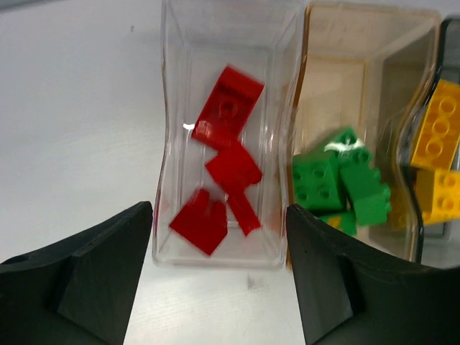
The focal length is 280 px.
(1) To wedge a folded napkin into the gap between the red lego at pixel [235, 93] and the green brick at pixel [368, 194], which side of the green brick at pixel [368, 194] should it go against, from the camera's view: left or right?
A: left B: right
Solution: A: left
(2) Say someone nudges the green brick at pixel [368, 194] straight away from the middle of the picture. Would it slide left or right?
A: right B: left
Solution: A: right
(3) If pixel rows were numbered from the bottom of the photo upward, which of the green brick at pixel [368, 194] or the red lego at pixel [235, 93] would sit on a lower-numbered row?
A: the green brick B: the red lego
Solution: A: the green brick
